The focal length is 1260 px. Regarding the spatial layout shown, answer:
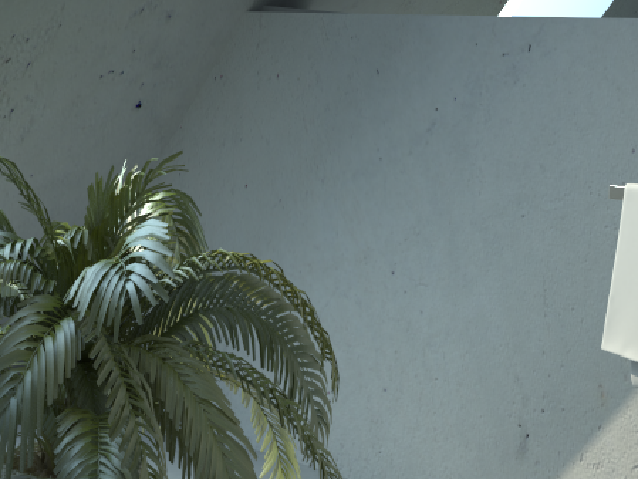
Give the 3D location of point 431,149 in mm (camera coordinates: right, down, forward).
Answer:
(281, -224, 3139)

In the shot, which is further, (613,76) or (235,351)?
(235,351)

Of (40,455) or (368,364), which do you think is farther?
(368,364)

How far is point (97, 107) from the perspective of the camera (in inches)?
136

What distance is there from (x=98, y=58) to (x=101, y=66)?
3cm

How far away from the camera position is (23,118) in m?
3.33

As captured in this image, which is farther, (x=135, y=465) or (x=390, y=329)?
(x=390, y=329)

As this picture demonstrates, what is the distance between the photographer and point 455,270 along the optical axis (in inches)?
122

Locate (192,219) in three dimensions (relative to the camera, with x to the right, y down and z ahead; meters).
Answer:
(-0.27, -0.04, 2.72)

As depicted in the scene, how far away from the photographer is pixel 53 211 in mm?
3690

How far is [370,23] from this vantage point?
325 centimetres

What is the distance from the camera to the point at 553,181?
2.91m

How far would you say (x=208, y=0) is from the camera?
3.41 metres

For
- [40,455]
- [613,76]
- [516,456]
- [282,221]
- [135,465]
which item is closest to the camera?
[135,465]

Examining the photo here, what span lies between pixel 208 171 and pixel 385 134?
0.66m

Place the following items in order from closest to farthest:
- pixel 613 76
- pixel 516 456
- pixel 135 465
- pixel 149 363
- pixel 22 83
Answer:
1. pixel 135 465
2. pixel 149 363
3. pixel 613 76
4. pixel 516 456
5. pixel 22 83

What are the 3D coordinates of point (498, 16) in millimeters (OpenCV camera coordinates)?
(429, -535, 2986)

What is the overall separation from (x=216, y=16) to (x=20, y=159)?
66 cm

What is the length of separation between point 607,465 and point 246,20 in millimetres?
1575

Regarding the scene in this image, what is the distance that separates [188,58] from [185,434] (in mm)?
1603

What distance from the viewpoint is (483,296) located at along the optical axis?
10.0 feet

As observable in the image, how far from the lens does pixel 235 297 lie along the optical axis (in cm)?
251

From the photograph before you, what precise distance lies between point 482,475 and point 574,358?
0.40 meters
